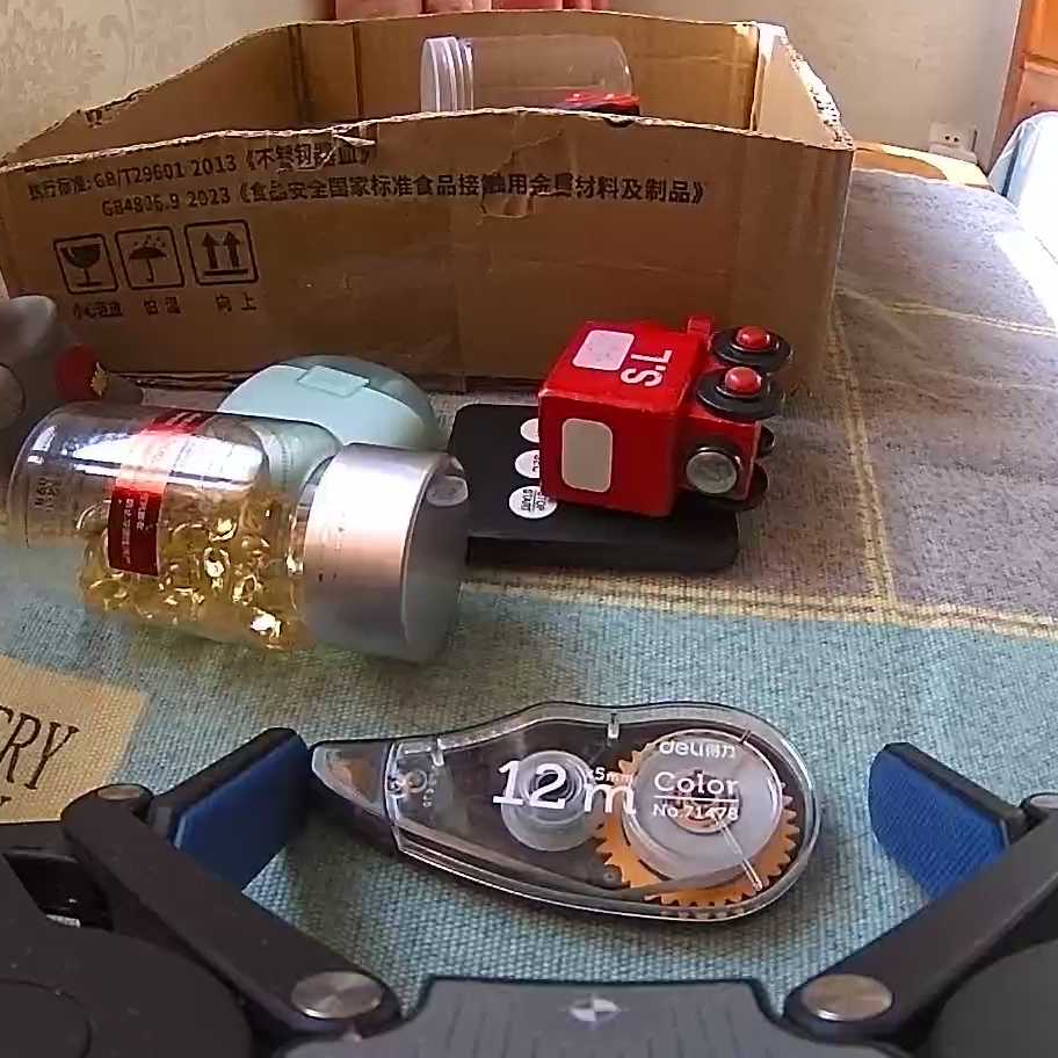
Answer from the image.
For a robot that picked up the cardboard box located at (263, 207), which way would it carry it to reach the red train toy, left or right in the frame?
Right.
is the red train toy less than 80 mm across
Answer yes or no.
Yes.
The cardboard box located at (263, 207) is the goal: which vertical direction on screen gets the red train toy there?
Up.
